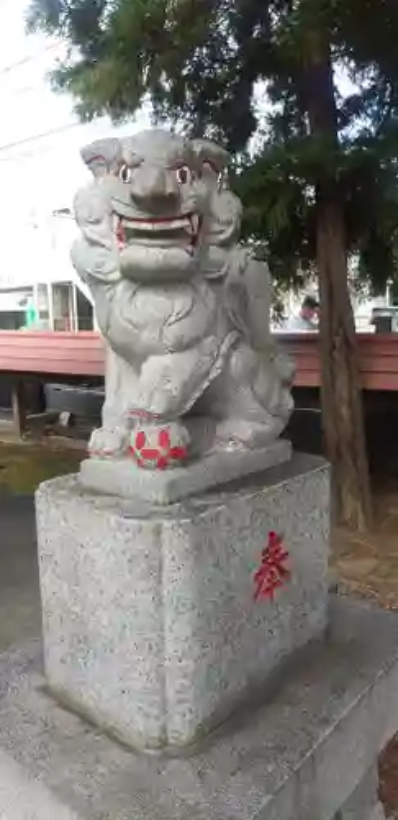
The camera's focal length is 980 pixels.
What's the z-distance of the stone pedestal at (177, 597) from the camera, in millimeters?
About 2399 mm from the camera.
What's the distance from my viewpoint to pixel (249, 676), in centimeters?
It's about 262.5 cm away.
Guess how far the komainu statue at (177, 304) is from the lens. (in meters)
Estimated at 2.557 m.
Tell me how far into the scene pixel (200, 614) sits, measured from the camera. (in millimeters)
Depth: 2435 mm.
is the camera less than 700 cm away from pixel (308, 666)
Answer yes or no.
yes
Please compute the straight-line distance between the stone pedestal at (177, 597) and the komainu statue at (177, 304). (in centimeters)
I get 75.4 cm.
